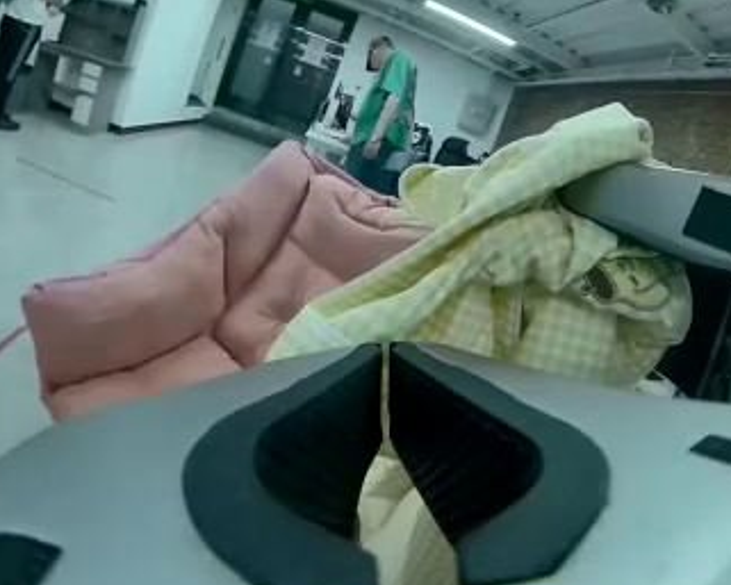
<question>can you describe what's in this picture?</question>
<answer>A wrist camera view of a gripper with dark ribbed fingers at a yellow checkered cloth, with a puffy pink padded item beside it and people in an office-like room behind.</answer>
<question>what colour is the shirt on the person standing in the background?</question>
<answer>Green</answer>
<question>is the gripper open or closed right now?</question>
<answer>Closed, or very nearly</answer>
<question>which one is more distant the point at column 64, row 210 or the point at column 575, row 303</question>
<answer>the point at column 64, row 210</answer>
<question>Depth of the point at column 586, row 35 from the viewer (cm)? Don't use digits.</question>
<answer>two hundred sixty-eight centimetres</answer>
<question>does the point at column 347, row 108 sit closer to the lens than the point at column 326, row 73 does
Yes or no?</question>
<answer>yes</answer>
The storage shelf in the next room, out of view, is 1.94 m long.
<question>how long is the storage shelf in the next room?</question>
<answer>1.94 m</answer>
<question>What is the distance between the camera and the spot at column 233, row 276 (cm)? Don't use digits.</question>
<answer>seventy-eight centimetres</answer>
